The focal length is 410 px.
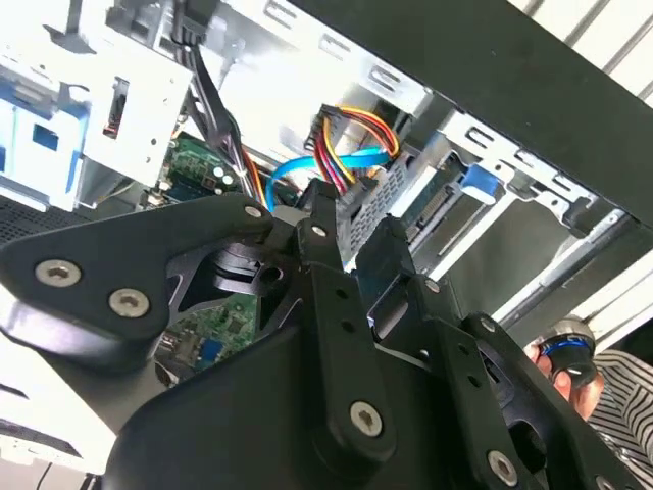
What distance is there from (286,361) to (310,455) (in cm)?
1.8

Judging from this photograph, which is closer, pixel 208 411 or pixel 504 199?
pixel 208 411

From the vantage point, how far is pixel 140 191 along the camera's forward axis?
0.373 m

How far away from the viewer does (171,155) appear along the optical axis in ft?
1.116

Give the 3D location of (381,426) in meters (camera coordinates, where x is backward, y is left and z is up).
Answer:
(-0.064, -0.009, -0.029)

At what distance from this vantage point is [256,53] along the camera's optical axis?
1.011 ft

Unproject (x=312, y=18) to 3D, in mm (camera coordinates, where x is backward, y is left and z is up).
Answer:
(-142, 4, 79)

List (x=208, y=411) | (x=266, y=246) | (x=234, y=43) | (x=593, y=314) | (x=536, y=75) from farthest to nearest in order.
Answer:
(x=593, y=314), (x=234, y=43), (x=536, y=75), (x=266, y=246), (x=208, y=411)

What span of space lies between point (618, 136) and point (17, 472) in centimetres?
170.1

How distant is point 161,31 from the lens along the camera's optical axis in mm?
205

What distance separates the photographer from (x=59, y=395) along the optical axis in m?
0.062

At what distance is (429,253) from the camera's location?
8.71 inches

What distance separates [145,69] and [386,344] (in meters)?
0.142

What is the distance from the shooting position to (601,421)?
76.4cm

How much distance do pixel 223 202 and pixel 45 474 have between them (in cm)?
161.0

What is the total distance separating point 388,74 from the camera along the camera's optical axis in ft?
0.499

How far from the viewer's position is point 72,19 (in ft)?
0.509

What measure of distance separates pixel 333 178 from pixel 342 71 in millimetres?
45

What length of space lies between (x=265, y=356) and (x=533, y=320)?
0.190 m

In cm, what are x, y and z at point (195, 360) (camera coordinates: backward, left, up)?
(-46.4, 14.8, -13.5)

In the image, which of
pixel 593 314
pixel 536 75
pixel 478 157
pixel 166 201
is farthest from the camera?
pixel 593 314

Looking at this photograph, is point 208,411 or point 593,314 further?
point 593,314

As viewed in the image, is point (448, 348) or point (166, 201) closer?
point (448, 348)
